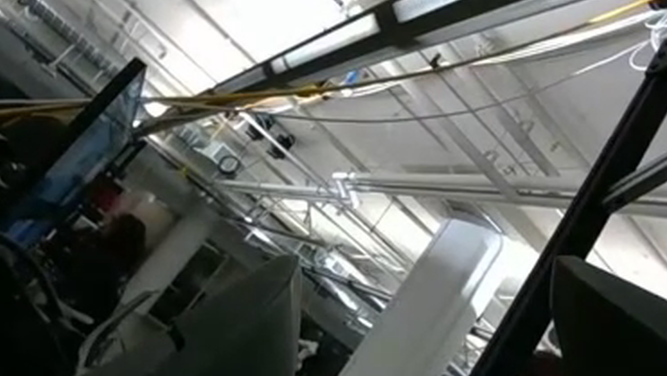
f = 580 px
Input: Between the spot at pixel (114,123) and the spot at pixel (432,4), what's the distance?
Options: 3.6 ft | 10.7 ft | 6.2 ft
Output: 3.6 ft
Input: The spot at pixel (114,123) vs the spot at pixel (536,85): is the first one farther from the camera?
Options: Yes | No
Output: No
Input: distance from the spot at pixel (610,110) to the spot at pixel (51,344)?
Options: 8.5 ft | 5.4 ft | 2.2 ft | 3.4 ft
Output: 8.5 ft
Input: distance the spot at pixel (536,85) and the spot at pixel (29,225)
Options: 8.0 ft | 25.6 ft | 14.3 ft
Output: 8.0 ft
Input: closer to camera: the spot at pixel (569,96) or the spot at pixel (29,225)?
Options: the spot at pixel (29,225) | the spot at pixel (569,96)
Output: the spot at pixel (29,225)
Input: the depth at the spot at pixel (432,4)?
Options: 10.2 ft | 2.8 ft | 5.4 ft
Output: 5.4 ft
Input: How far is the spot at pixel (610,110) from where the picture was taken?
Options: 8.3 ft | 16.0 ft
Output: 8.3 ft
